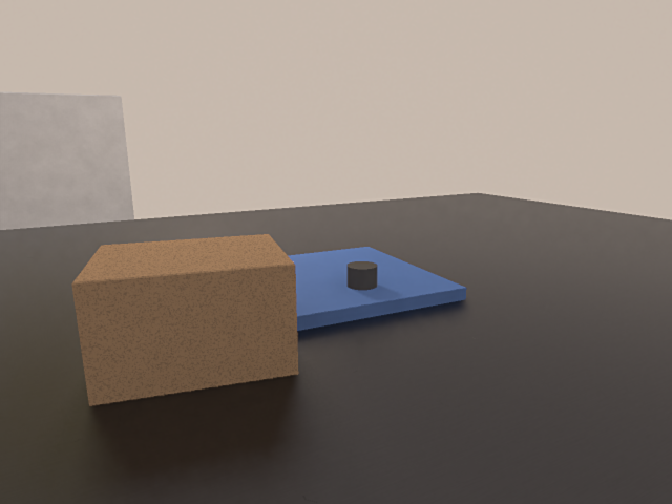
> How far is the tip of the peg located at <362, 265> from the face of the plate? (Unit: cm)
2.1
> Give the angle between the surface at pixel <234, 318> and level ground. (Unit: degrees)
90
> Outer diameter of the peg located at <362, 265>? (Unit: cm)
3.0
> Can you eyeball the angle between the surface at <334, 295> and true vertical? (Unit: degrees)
90
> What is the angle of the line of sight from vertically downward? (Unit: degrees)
76
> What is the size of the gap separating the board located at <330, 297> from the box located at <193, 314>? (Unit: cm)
0.5
